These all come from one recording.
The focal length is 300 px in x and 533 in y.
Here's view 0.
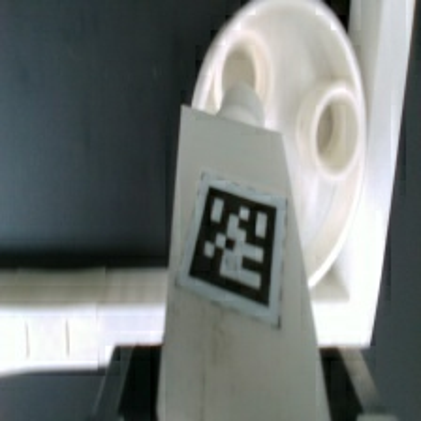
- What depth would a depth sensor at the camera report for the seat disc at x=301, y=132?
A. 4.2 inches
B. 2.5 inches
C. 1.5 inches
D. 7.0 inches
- D.
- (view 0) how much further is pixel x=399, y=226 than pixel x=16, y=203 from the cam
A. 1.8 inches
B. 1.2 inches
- A.
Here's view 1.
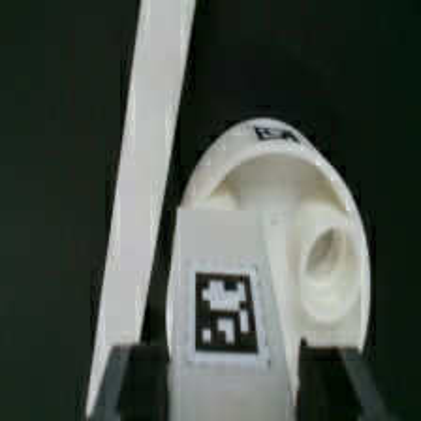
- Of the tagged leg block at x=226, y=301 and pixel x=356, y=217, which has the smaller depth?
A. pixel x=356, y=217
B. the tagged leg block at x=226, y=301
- B.
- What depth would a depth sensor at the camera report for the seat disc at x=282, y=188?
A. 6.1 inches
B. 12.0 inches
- A.
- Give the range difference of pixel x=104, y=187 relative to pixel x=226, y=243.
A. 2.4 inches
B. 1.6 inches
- A.
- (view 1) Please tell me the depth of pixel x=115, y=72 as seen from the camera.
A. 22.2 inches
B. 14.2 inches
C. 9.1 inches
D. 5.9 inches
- D.
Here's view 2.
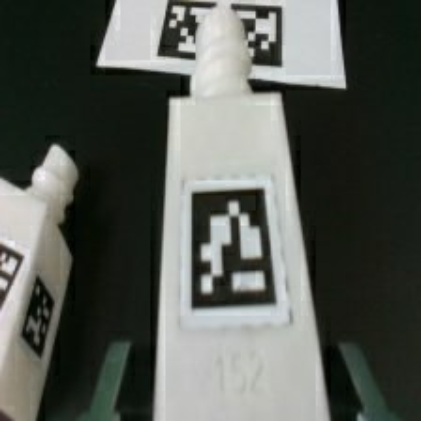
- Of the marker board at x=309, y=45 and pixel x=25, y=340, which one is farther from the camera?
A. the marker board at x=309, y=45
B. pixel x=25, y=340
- A.
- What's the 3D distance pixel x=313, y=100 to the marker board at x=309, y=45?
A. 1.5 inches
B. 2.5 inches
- A.
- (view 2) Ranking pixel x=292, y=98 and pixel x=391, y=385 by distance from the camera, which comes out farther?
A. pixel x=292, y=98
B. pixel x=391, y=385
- A.
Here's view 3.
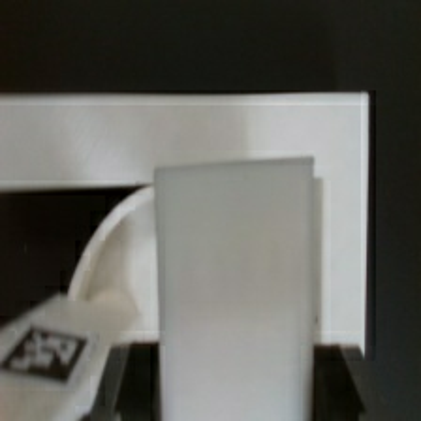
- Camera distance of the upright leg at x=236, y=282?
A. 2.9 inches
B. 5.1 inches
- A.
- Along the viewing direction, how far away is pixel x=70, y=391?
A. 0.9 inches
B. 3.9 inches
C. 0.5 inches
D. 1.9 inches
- B.
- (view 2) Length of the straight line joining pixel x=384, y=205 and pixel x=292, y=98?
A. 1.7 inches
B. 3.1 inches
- B.
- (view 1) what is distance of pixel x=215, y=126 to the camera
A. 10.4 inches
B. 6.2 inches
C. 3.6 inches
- B.
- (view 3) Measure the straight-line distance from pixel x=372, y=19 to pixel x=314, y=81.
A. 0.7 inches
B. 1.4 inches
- B.
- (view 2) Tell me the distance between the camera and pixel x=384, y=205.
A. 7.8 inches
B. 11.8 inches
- A.
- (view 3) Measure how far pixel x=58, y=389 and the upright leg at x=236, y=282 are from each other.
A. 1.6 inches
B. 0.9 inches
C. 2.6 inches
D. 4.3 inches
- C.
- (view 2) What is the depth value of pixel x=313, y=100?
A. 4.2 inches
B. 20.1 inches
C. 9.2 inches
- C.
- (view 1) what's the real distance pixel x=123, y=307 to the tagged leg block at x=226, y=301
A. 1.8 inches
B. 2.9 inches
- B.
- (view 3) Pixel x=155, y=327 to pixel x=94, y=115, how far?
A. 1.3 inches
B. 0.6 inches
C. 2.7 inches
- C.
